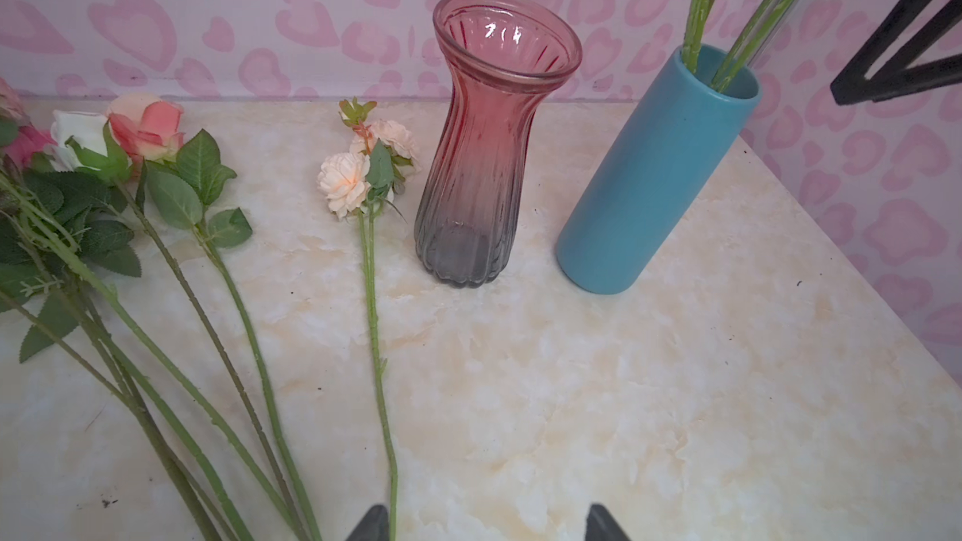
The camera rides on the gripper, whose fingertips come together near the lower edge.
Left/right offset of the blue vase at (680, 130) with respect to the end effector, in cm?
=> Right 14.8 centimetres
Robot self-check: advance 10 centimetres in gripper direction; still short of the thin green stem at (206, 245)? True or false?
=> True
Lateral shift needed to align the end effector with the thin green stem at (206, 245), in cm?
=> Left 25.7 centimetres
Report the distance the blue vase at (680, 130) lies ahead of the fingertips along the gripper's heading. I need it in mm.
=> 245 millimetres
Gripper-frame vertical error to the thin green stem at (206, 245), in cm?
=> Down 2.7 centimetres
